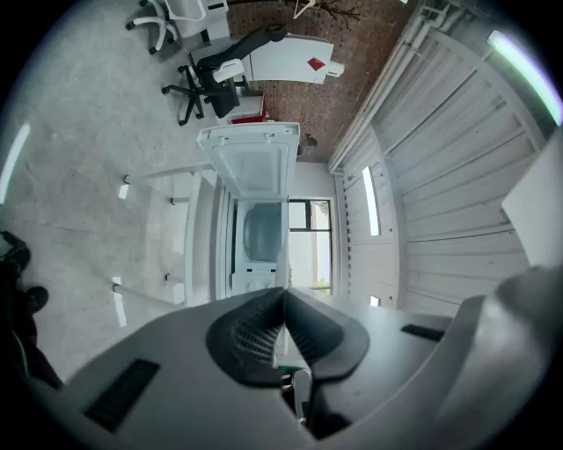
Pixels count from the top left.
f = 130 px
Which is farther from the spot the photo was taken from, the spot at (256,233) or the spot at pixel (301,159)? That would be the spot at pixel (301,159).
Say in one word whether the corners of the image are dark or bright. Dark
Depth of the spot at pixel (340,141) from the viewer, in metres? Its depth is about 2.65m.
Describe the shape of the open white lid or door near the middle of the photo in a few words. Roughly rectangular and flat
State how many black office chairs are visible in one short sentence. There is one black office chair.
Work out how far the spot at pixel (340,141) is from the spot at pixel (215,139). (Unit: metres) I get 3.31m.
